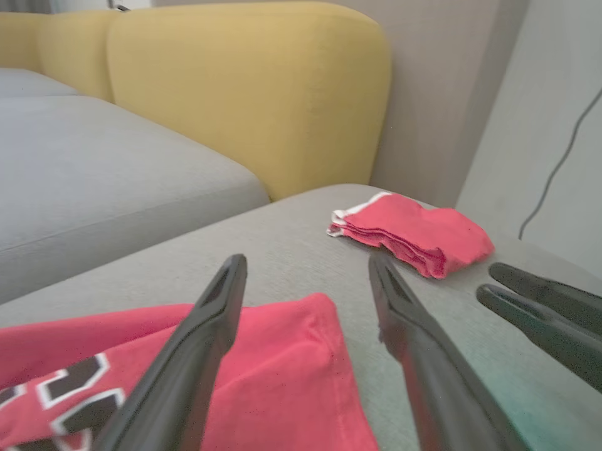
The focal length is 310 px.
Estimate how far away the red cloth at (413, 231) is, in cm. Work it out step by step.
Physical size ~ 15.7 cm
Endpoints: (355, 206), (479, 260)
Apparent size = sqrt((479 - 355)**2 + (260 - 206)**2) = 135 px
Distance = focal length * physical size / apparent size = 310 * 15.7 / 135 = 36.1 cm
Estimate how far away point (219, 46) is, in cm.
69.2
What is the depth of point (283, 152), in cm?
68.2
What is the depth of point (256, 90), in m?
0.654
